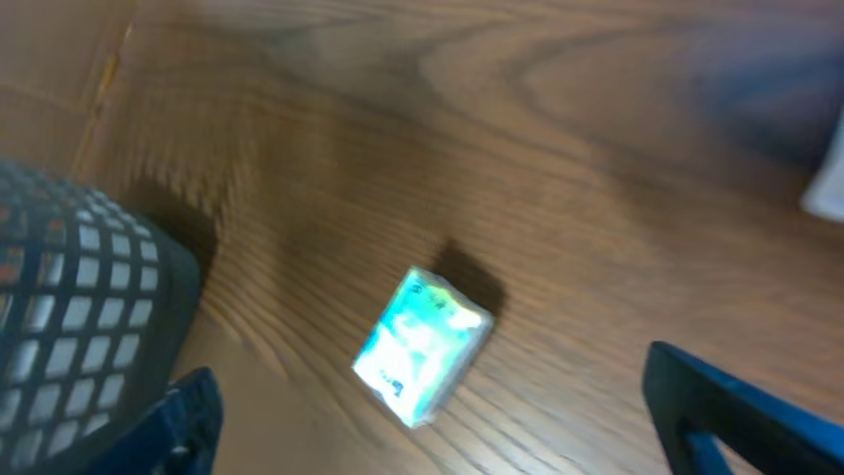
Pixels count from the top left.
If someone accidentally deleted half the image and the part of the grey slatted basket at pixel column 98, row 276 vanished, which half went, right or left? left
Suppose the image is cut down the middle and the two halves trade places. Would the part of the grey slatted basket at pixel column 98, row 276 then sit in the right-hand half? yes
